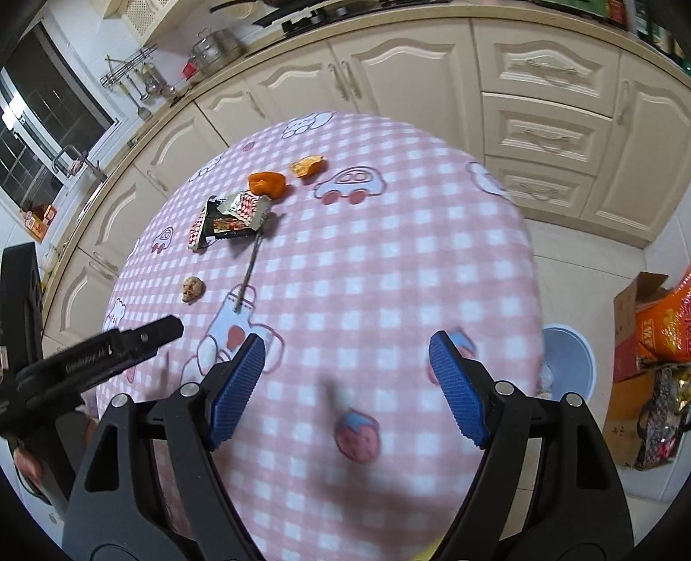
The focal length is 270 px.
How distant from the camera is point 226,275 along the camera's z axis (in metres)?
0.228

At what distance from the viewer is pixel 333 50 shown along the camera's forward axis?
595mm

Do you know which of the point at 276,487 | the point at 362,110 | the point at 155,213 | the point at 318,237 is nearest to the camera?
the point at 276,487

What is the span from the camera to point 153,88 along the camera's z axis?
107.8 cm

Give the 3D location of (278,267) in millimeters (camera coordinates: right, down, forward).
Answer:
(-55, 2, 208)

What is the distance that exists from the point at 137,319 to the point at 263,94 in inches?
36.55

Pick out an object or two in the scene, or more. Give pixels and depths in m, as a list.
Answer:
- wrappers (229, 218): 0.239 m
- table (432, 259): 0.163 m
- stick (248, 272): 0.216 m
- walnut shell (192, 288): 0.222 m
- pale blue bin (566, 363): 0.490 m

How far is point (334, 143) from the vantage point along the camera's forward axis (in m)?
0.274

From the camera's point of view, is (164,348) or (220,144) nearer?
(164,348)

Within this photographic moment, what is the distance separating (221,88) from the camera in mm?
849

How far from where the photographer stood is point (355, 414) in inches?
5.17

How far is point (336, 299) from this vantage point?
6.86 inches

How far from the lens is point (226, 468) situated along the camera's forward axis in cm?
13.3

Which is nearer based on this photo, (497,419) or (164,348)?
(497,419)

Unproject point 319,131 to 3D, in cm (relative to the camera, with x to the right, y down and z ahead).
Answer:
(-3.5, -16.7, 30.2)

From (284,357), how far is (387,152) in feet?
0.647

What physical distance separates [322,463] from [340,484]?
0.054ft

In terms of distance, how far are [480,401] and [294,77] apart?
3.204 feet
